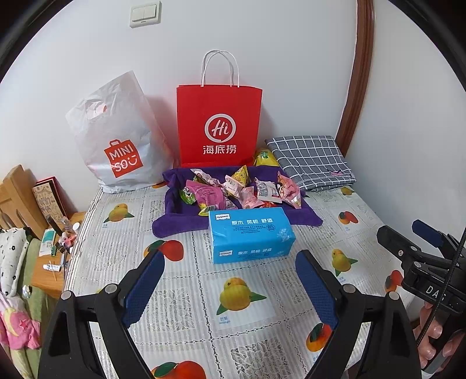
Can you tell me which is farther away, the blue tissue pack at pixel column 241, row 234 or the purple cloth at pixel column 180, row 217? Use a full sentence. Of the blue tissue pack at pixel column 241, row 234 and the purple cloth at pixel column 180, row 217, the camera is farther from the purple cloth.
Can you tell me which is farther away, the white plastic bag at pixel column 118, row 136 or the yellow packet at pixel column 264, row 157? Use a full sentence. Of the white plastic bag at pixel column 118, row 136 and the yellow packet at pixel column 264, row 157, the camera is farther from the yellow packet.
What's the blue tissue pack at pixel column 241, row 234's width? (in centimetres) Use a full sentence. The blue tissue pack at pixel column 241, row 234 has a width of 9.9 centimetres.
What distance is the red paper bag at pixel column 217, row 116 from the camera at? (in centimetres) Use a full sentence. Looking through the camera, the red paper bag at pixel column 217, row 116 is about 43.1 centimetres away.
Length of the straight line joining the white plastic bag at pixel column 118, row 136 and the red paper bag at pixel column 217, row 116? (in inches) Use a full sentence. The distance from the white plastic bag at pixel column 118, row 136 to the red paper bag at pixel column 217, row 116 is 10.1 inches.
